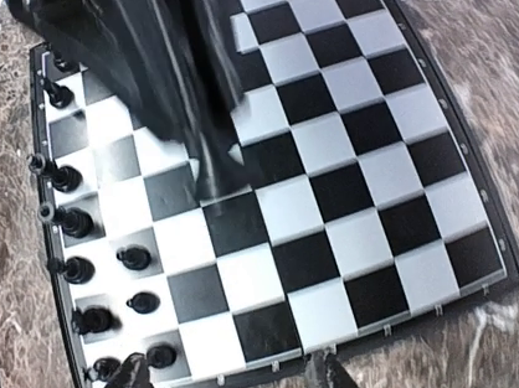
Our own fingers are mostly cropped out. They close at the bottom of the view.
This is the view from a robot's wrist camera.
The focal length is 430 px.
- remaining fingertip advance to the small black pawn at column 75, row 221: 5.8 inches
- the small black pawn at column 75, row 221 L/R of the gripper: Left
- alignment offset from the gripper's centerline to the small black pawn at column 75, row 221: 3.8 inches to the left, then 2.2 inches down
